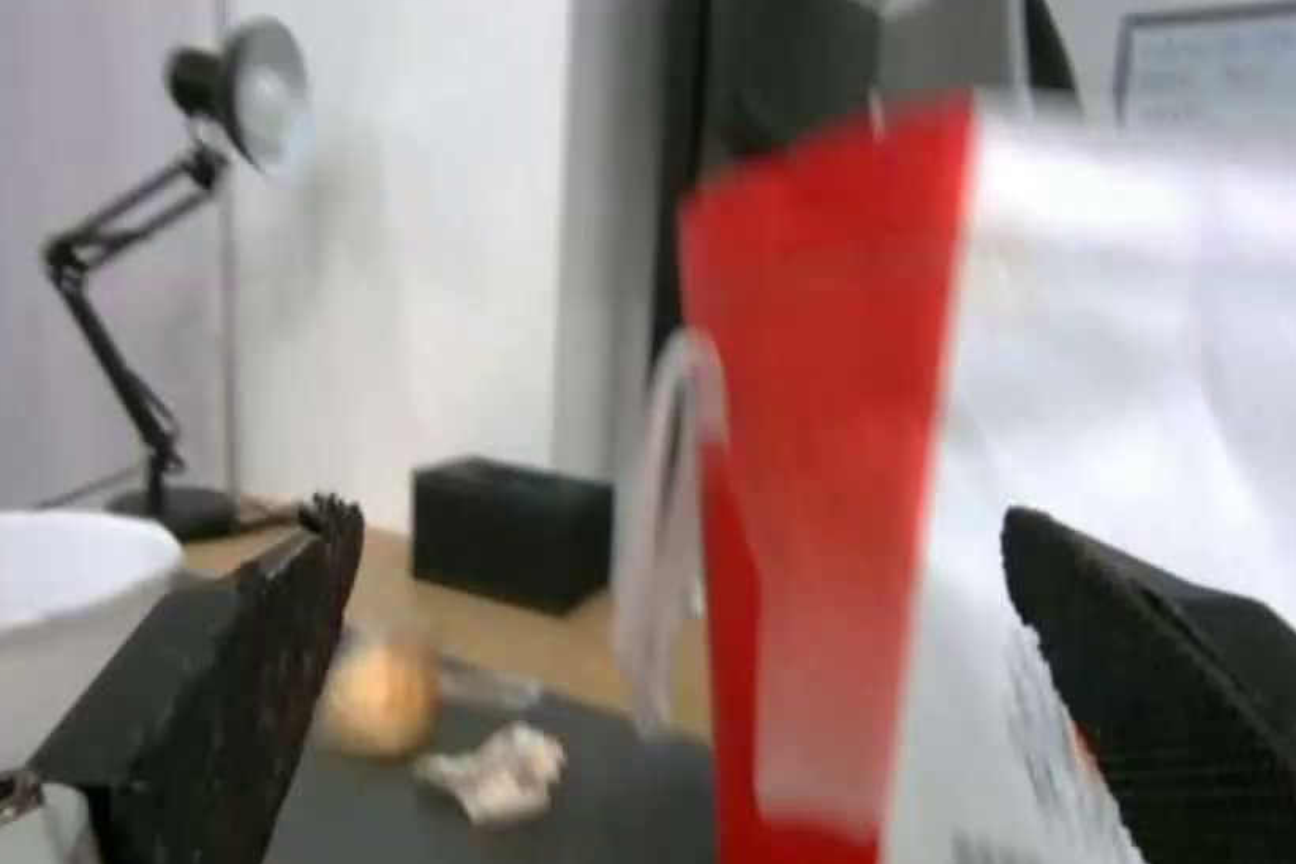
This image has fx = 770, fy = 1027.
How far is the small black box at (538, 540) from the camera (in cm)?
85.0
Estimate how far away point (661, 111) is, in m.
1.071
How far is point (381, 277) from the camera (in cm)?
101.5
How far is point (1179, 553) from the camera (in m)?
0.154
